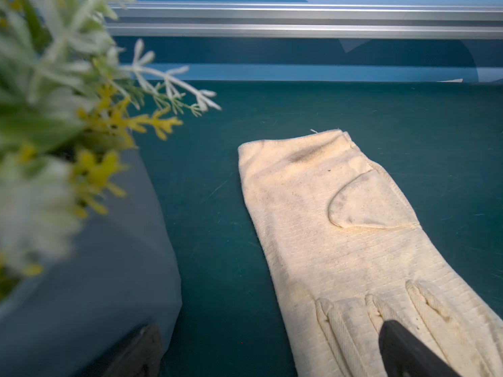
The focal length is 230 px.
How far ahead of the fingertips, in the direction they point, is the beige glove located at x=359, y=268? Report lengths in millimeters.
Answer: 70 mm
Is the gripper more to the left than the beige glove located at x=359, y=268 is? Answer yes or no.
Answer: yes
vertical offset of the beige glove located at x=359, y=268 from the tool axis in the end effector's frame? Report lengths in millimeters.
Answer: down by 49 mm
